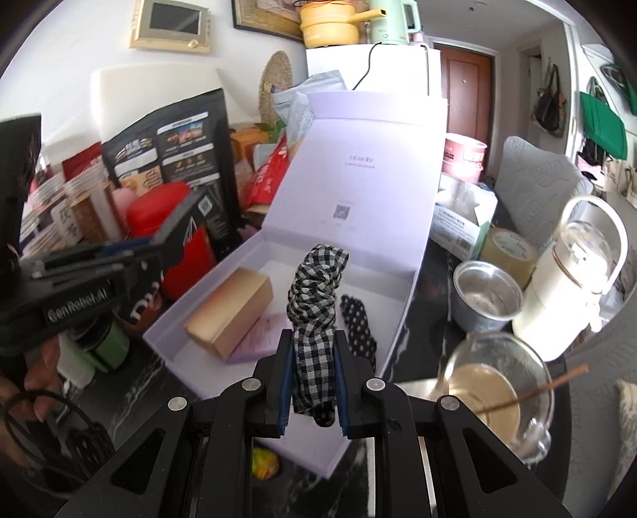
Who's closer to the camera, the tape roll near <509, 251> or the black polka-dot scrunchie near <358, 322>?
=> the black polka-dot scrunchie
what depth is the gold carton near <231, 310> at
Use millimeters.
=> Somewhere near 233mm.
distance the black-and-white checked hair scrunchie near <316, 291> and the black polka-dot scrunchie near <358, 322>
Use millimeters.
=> Estimated: 137mm.
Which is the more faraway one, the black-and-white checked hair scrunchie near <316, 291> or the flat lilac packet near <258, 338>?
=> The flat lilac packet, it's more distant.
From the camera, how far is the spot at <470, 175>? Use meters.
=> Roughly 0.328m from the viewpoint.
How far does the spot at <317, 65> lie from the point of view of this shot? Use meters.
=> 0.693m or so.
